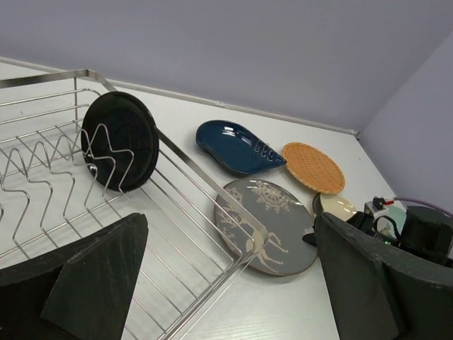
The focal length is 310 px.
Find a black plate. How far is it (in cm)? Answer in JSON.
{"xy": [126, 117], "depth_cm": 43.8}
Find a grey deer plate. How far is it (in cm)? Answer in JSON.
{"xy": [286, 255], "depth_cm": 54.1}
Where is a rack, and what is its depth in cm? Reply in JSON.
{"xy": [48, 202], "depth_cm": 40.9}
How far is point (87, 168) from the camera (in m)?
0.494
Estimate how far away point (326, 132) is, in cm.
96.8
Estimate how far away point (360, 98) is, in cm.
96.8
